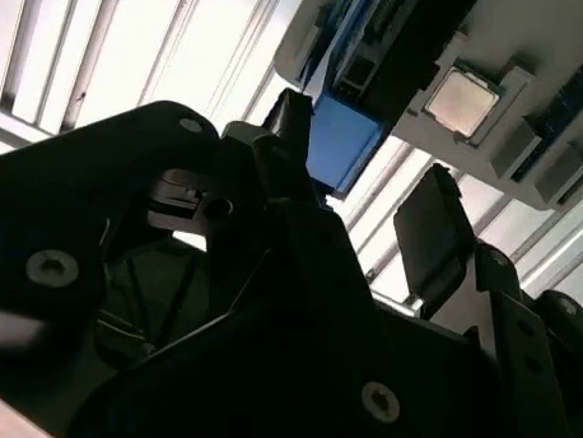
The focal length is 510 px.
Prompt: Point [31, 246] and the blue rail near [345, 141]: which is further from the camera?
Response: The blue rail near [345, 141].

Prompt: Farther one, point [247, 23] or point [561, 247]?
Response: Point [561, 247].

Prompt: Tell me how far into the scene point [346, 56] sits, measured from the camera.
Response: 14.4 centimetres.

Prompt: Tell me the distance from the camera to point [339, 70].
Response: 14.7 centimetres.

Prompt: Do you think point [168, 24] or point [42, 271] is closer to the camera?
Response: Point [42, 271].

Prompt: Kindly provide the distance between the blue rail near [345, 141] and point [561, 247].
Response: 27.7 centimetres.

Prompt: Point [346, 56] to point [247, 23], how far?
Response: 16.7 centimetres.

Prompt: What distance is there between point [31, 246] and point [42, 271]?
Response: 0.5 centimetres.

